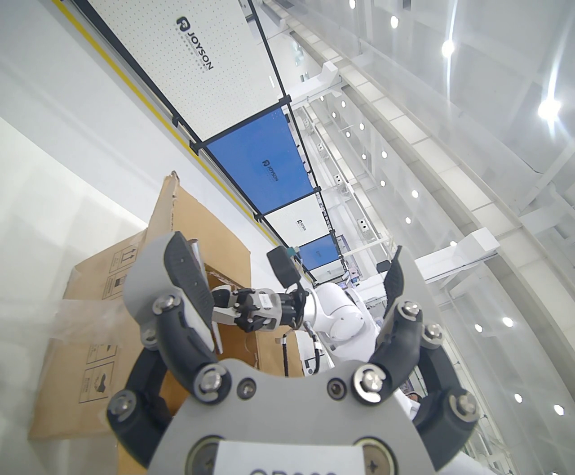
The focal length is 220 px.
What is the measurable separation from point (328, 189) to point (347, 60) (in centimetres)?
434.7

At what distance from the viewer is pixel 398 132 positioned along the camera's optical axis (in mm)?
5884

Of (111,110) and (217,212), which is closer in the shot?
(111,110)

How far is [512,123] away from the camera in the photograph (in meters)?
3.812

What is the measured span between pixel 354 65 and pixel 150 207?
8275 millimetres

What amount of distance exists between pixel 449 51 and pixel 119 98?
606.6 centimetres

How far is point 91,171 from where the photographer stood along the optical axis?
1.095 metres

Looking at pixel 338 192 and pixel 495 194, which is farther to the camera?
pixel 338 192

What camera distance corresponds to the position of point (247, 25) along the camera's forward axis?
1.610 meters

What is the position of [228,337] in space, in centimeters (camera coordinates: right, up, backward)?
(-15.0, -23.1, -49.3)

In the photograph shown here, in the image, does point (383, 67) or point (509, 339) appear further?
point (383, 67)

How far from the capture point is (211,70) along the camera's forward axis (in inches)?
70.93

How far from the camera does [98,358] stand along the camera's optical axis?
0.699 feet

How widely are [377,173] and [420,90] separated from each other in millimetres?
2809

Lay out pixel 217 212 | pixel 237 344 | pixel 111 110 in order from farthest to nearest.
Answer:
pixel 217 212
pixel 111 110
pixel 237 344

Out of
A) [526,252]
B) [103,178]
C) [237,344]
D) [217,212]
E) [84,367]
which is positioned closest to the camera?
[84,367]

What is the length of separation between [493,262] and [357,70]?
691.7 centimetres

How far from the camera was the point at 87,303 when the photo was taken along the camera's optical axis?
0.235 m

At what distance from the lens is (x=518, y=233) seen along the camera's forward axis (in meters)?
4.539

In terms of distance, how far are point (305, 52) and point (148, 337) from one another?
32.964ft

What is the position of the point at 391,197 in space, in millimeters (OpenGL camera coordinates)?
(3431, 1422, -7467)

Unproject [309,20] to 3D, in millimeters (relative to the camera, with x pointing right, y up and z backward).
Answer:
(596, 8150, -7586)

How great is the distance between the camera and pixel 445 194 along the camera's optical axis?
5527 millimetres
